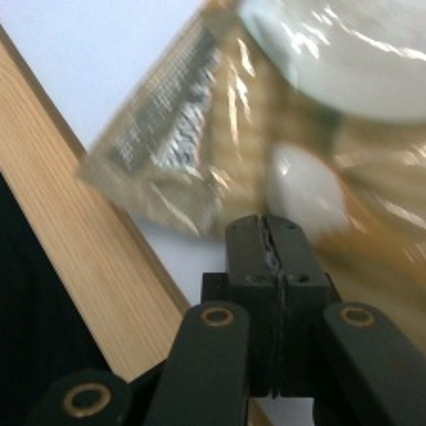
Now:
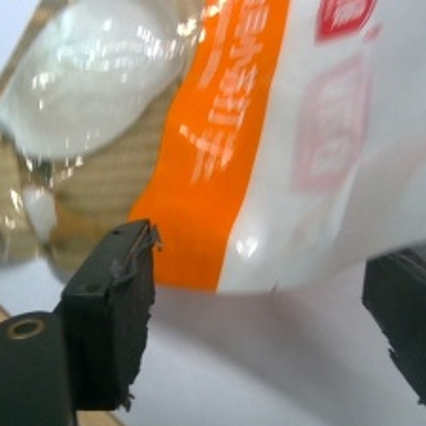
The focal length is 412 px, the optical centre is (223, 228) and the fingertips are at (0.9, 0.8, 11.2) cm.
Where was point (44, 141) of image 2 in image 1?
[342, 79]
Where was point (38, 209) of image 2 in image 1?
[306, 189]
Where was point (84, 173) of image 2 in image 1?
[404, 154]
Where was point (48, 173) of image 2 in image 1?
[333, 133]
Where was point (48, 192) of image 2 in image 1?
[326, 165]
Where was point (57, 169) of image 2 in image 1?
[353, 133]
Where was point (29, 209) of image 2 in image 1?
[282, 179]
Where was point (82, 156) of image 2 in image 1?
[405, 124]
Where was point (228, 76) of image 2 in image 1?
out of view
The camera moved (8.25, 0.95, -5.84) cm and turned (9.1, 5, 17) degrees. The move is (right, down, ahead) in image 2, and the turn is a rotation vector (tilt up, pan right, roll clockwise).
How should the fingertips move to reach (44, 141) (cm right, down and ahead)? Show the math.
Match in image 1: (342, 79)
Lens distortion: small
Corrected for the turn = (342, 79) rotated by (-9.1, -5, -17) degrees = (264, 130)
Shift in x = 264 - 44 = 220 px
Pixels from centre = 264 - 223 = 41 px
Depth = (focal length * move right - pixels from centre * move ahead) / shift = (412 * 8.25 - 41 * (-5.84)) / 220 = (3399 - (-239.44)) / 220 = 3638.44 / 220 = 16.5 cm
Right of the camera = (x - centre x) * depth / focal length = (44 - 223) * 16.5 / 412 = -7.2 cm
Down from the camera = (y - centre y) * depth / focal length = (141 - 228) * 16.5 / 412 = -3.5 cm
From the fingertips = (right, down, depth) - fingertips = (-7.2, -3.5, 16.5) - (0.9, 0.8, 11.2) = (-8.1, -4.3, 5.3) cm
Would closing now pinch that exact spot? no
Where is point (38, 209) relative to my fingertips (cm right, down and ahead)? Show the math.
Match in image 1: (306, 189)
Lens distortion: small
Corrected for the turn = (306, 189) rotated by (-9.1, -5, -17) degrees = (264, 237)
Shift in x = 264 - 38 = 226 px
Pixels from centre = 264 - 223 = 41 px
Depth = (focal length * move right - pixels from centre * move ahead) / shift = (412 * 8.25 - 41 * (-5.84)) / 226 = (3399 - (-239.44)) / 226 = 3638.44 / 226 = 16.1 cm
Right of the camera = (x - centre x) * depth / focal length = (38 - 223) * 16.1 / 412 = -7.2 cm
Down from the camera = (y - centre y) * depth / focal length = (209 - 228) * 16.1 / 412 = -0.7 cm
From the fingertips = (right, down, depth) - fingertips = (-7.2, -0.7, 16.1) - (0.9, 0.8, 11.2) = (-8.1, -1.5, 4.9) cm
Would closing now pinch that exact spot? no
